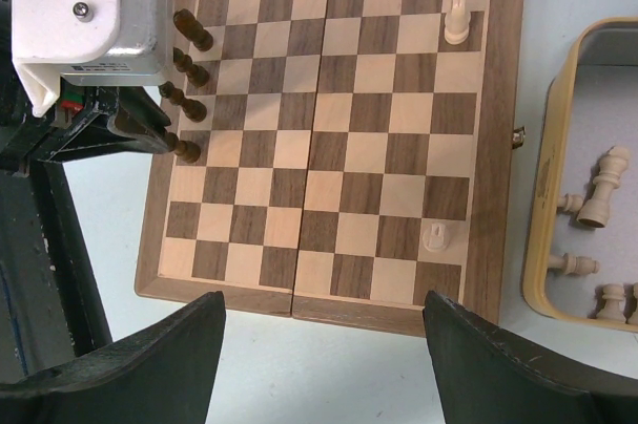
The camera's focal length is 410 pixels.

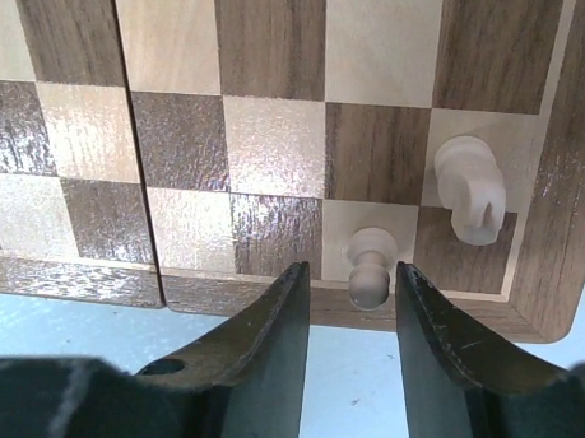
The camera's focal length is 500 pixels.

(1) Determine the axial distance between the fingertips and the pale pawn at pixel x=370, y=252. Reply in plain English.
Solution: 0.6 cm forward.
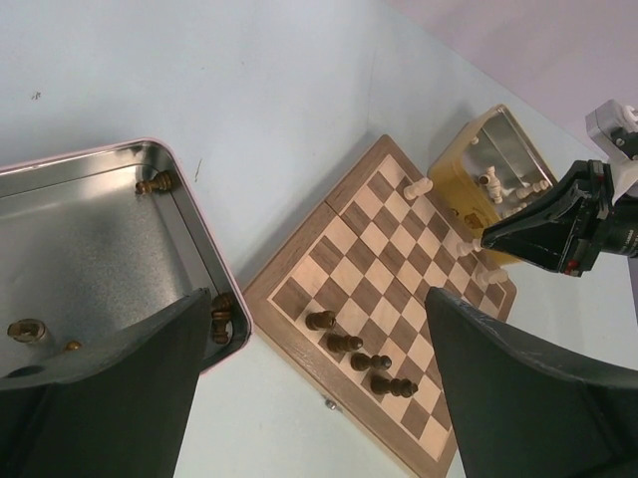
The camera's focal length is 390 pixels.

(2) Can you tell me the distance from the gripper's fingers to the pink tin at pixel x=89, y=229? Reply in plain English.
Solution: I estimate 24.1 cm.
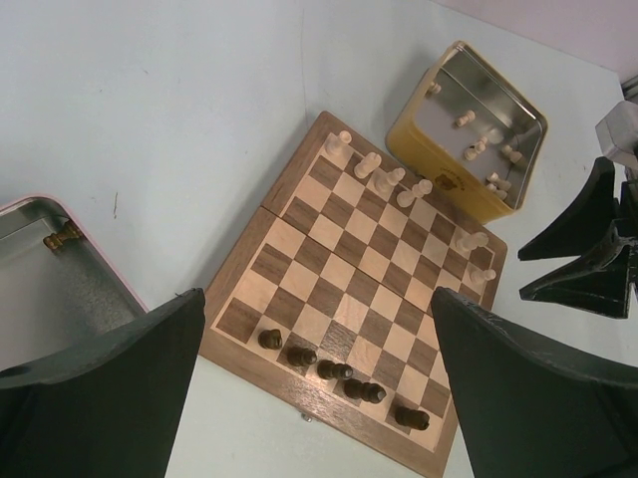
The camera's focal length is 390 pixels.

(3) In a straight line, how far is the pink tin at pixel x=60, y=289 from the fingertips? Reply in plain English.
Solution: That's about 26.3 cm.
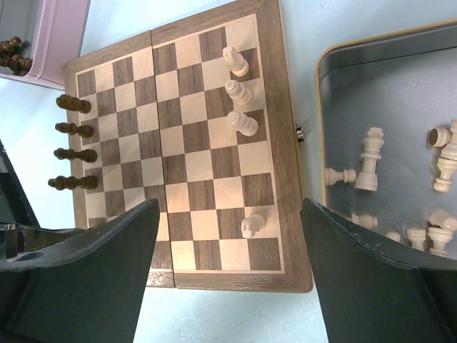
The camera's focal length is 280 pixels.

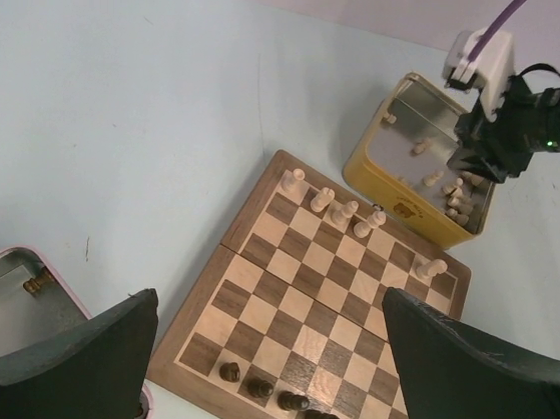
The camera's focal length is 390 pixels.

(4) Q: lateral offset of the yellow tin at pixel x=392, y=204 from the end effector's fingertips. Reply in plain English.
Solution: Maybe 15.0 cm right.
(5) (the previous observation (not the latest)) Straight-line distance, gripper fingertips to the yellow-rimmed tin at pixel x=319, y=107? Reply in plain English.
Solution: About 11.6 cm straight-line.
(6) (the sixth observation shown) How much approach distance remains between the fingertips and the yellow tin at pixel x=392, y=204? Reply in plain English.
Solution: 26.6 cm ahead.
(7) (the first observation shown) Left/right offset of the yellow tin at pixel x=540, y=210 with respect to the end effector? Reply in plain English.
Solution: Approximately 13.9 cm right.
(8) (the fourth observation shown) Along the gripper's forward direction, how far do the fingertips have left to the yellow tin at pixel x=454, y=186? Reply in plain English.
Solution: Roughly 27.4 cm.
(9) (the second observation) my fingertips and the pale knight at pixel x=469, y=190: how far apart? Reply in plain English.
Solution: 5.0 cm in a straight line.
